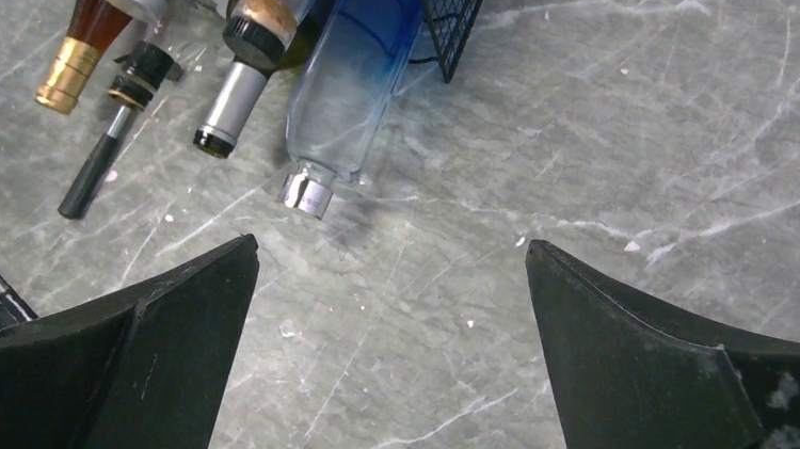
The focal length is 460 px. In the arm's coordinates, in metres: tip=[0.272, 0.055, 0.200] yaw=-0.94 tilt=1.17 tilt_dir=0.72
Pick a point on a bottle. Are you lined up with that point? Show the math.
Bottle: at (98, 21)
Where the gripper would land if lowered straight down: (453, 292)
Error right in the picture ≈ -0.302 m
Error up in the picture ≈ 0.231 m
Picture right, in the arm's axes = (cos(yaw), sin(yaw)) = (cos(-0.94), sin(-0.94)) = (0.590, -0.808)
Picture up, in the arm's axes = (-sin(yaw), cos(yaw)) = (0.808, 0.590)
Move = error right · picture right + error up · picture up = -0.302 · (0.590, -0.808) + 0.231 · (0.808, 0.590) = (0.008, 0.380) m
Target = tip + move = (0.272, 0.055) + (0.008, 0.380) = (0.280, 0.435) m
Length of the move = √(0.008² + 0.380²) = 0.380 m
Lined up (within 0.02 m)? 0.380 ≥ 0.02, so no
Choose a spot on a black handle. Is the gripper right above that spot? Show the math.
Black handle: at (86, 185)
Where the gripper would land if lowered straight down: (453, 292)
Error right in the picture ≈ -0.324 m
Error up in the picture ≈ 0.094 m
Picture right, in the arm's axes = (cos(yaw), sin(yaw)) = (cos(-0.94), sin(-0.94)) = (0.590, -0.808)
Picture up, in the arm's axes = (-sin(yaw), cos(yaw)) = (0.808, 0.590)
Move = error right · picture right + error up · picture up = -0.324 · (0.590, -0.808) + 0.094 · (0.808, 0.590) = (-0.115, 0.317) m
Target = tip + move = (0.272, 0.055) + (-0.115, 0.317) = (0.157, 0.372) m
Length of the move = √((-0.115)² + 0.317²) = 0.337 m
Lined up (within 0.02 m)? 0.337 ≥ 0.02, so no
